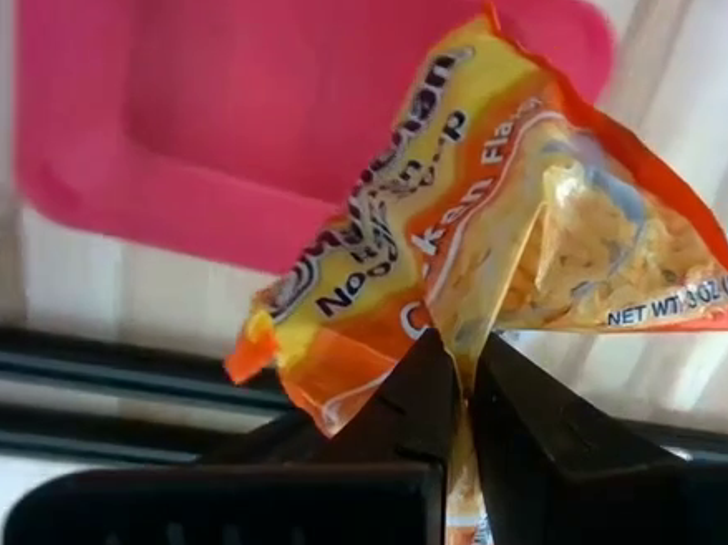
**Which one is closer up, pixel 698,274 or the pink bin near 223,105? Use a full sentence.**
In the depth comparison of pixel 698,274 and the pink bin near 223,105, the closer one is pixel 698,274.

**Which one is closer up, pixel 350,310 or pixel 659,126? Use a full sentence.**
In the depth comparison of pixel 350,310 and pixel 659,126, the closer one is pixel 350,310.

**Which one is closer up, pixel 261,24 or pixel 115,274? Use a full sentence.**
In the depth comparison of pixel 261,24 and pixel 115,274, the closer one is pixel 261,24.

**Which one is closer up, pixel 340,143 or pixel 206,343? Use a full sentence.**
In the depth comparison of pixel 340,143 and pixel 206,343, the closer one is pixel 340,143.

